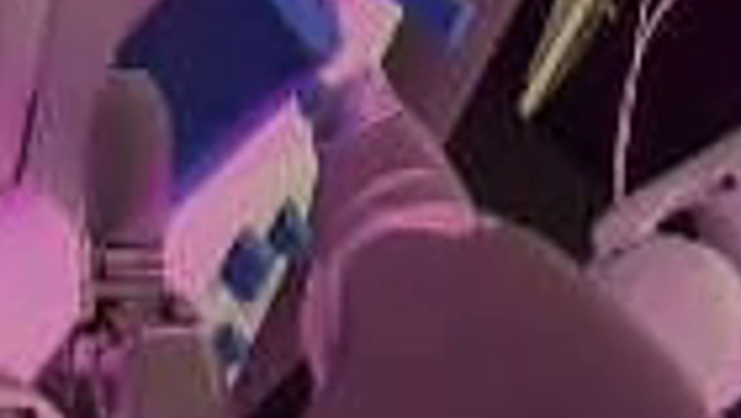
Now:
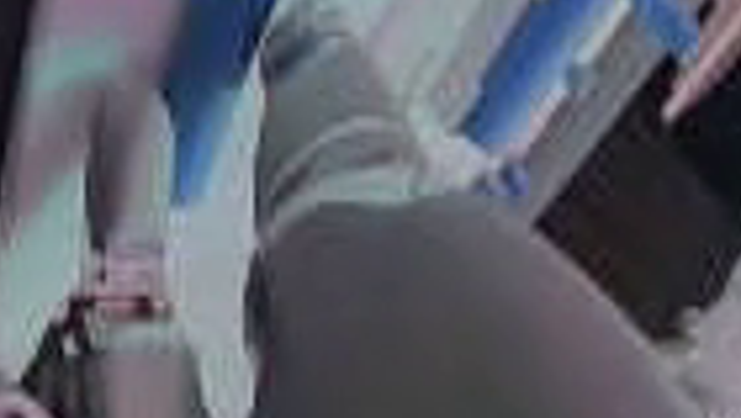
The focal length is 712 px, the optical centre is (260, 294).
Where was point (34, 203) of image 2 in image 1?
out of view
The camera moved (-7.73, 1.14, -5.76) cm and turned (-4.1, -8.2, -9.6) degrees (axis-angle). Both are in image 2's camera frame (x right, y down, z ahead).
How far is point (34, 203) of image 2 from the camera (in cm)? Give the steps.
Match in image 1: out of view, so can't triangulate
Estimated depth ≈ 13.4 cm
